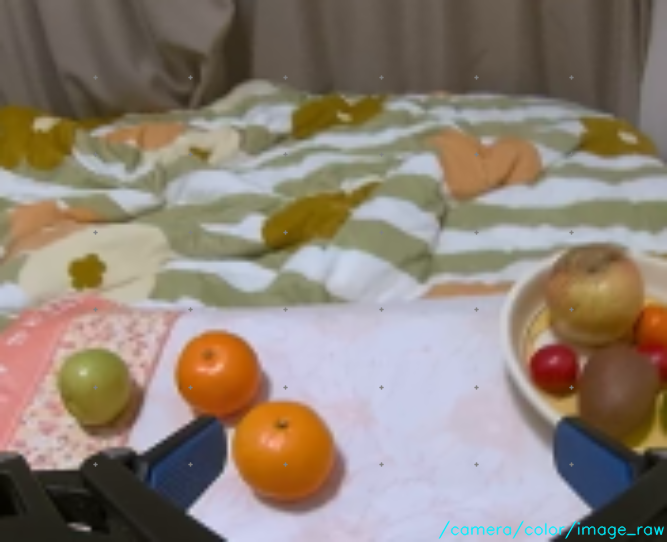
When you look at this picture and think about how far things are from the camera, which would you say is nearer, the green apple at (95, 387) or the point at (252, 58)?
the green apple at (95, 387)
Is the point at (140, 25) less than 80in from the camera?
yes
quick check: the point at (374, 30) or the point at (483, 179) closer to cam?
the point at (483, 179)
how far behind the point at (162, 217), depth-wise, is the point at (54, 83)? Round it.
15in
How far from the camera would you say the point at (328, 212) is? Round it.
32in
